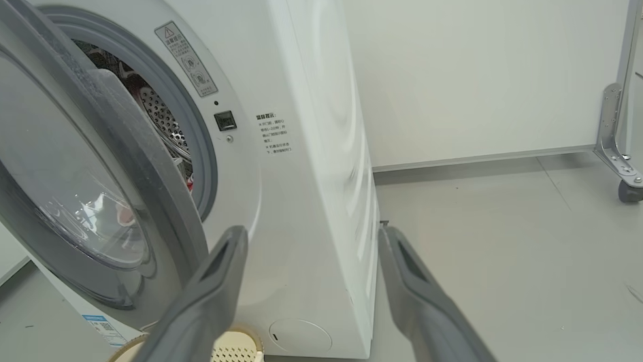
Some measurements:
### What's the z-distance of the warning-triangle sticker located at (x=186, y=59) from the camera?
I'd estimate 0.378 m.

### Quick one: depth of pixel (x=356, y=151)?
Somewhere near 0.638 m.

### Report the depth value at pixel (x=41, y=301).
About 0.984 m.

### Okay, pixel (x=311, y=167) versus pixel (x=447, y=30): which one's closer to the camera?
Pixel (x=311, y=167).

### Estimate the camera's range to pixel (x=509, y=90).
0.913 m from the camera.

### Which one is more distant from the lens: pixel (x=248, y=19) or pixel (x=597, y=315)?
Pixel (x=597, y=315) is the farther one.

